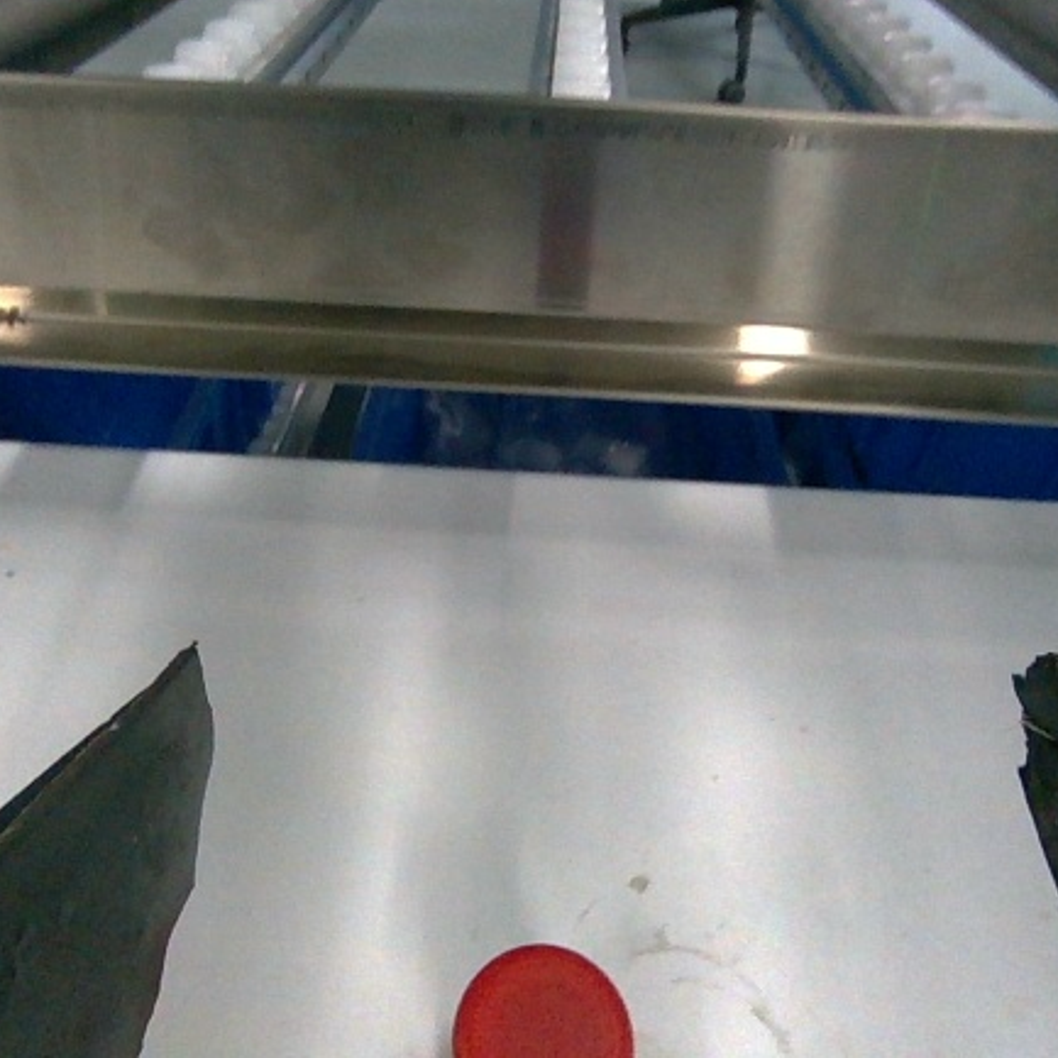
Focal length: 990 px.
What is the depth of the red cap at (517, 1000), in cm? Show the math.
True size ≈ 3.4 cm
Edge pixels: (460, 1000), (624, 1000)
Size in the image = 624 - 460 = 164 px
Depth = focal length * true size / size in the image = 990 * 3.4 / 164 = 20.5 cm
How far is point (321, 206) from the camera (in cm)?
28.3
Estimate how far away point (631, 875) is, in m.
0.295
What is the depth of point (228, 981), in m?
0.269
